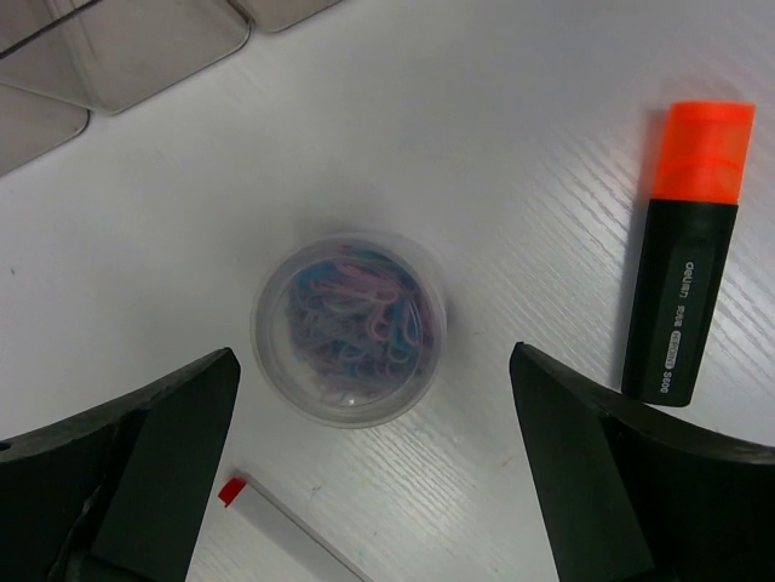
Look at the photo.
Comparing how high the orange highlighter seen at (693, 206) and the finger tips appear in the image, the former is higher.
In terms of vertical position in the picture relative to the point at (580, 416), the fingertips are further up.
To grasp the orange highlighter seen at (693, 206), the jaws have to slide right.
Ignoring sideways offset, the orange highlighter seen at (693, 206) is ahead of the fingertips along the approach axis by 4 centimetres.
